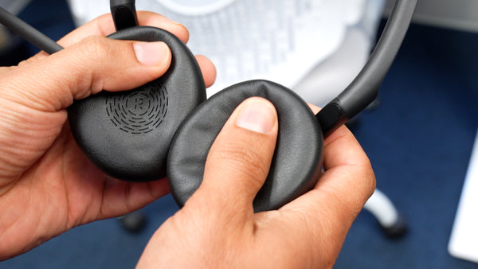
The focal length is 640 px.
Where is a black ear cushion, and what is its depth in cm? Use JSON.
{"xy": [287, 153], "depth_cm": 27.0}
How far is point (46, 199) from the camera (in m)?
0.336
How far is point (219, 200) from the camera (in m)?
0.244
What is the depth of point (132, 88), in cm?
30.3
